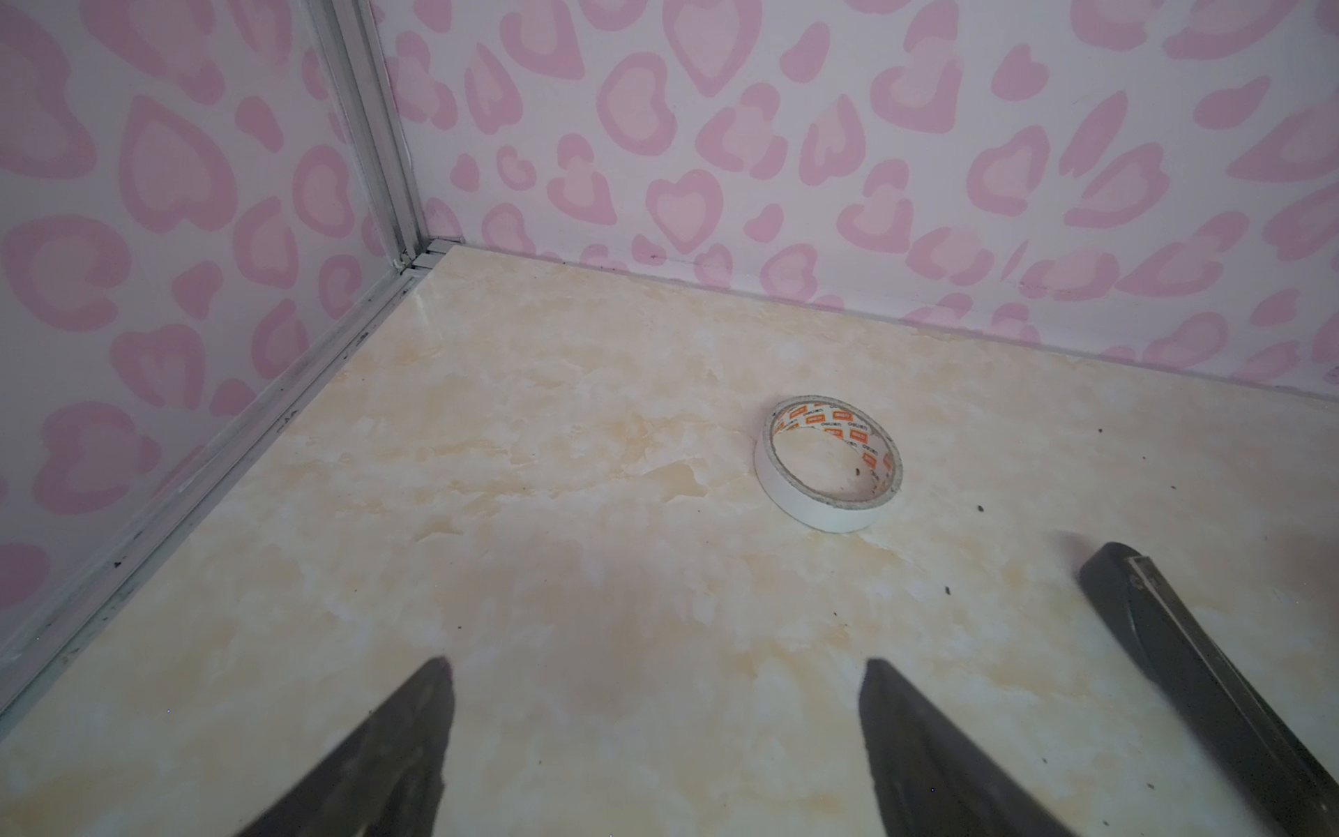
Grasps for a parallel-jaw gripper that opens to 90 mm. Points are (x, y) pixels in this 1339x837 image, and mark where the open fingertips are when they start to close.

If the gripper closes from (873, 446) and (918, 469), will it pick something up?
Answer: No

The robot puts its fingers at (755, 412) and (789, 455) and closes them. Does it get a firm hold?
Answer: Yes

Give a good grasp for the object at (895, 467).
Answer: [[856, 485], [904, 512]]

